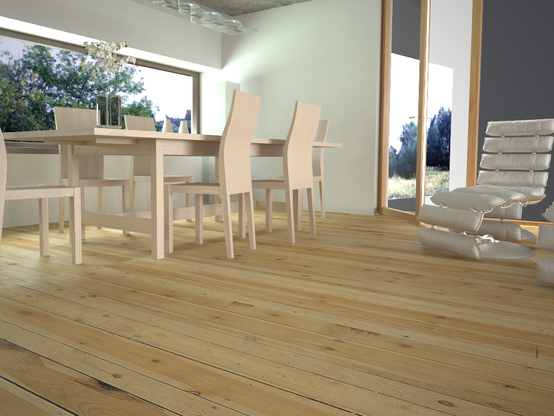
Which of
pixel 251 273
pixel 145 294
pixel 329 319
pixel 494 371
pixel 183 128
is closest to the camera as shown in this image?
pixel 494 371

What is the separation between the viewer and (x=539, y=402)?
3.96 ft

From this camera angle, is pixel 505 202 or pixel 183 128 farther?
pixel 183 128

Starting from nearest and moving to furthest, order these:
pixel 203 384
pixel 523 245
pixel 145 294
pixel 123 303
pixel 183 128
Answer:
pixel 203 384 < pixel 123 303 < pixel 145 294 < pixel 523 245 < pixel 183 128

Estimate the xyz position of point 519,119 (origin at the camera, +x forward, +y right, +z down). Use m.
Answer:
(4.57, 2.31, -0.71)

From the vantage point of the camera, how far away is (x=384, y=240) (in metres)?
3.62

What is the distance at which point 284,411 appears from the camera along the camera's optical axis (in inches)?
45.5

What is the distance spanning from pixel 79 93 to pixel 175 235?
2.36 metres

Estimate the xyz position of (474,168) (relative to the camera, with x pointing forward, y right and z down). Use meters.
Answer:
(4.80, 1.97, -0.25)

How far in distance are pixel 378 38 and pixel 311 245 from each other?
111 inches

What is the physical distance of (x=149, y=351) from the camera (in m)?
1.51

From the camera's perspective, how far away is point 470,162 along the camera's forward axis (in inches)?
190

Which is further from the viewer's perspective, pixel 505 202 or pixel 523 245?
pixel 523 245

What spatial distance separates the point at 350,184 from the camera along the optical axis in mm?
5419

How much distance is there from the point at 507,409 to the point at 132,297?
151cm

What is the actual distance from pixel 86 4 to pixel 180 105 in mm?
1914

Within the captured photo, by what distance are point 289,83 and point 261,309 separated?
426 cm

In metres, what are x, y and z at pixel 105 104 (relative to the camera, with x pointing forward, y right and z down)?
(3.04, -1.09, -0.56)

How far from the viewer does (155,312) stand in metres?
1.88

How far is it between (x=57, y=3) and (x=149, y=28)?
1.09 meters

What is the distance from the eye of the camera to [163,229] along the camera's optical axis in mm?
2907

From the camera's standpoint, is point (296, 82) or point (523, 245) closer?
point (523, 245)

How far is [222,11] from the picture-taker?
19.7ft
